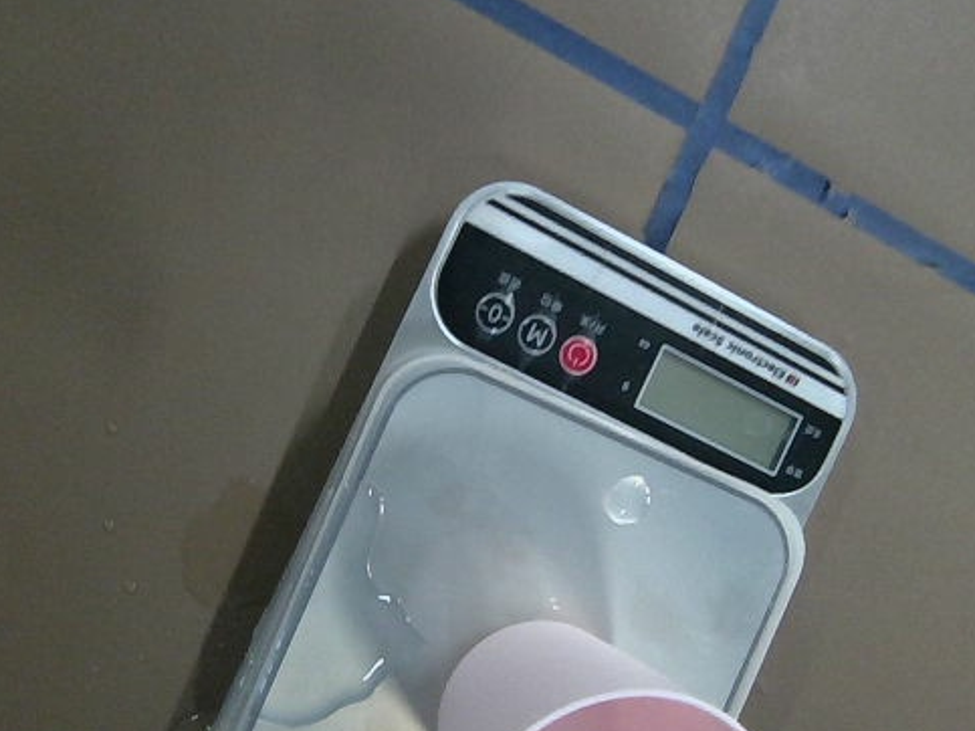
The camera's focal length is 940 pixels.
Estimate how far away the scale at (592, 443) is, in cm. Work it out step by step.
Physical size ≈ 15.2 cm
Edge pixels: (332, 479), (753, 675)
Size in pixels = √((753 − 332)² + (675 − 479)²) = 464 px
Distance = focal length × physical size / size in pixels = 940 × 15.2 / 464 = 30.8 cm
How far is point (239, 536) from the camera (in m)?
0.29
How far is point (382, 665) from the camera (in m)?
0.29
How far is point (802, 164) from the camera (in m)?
0.32
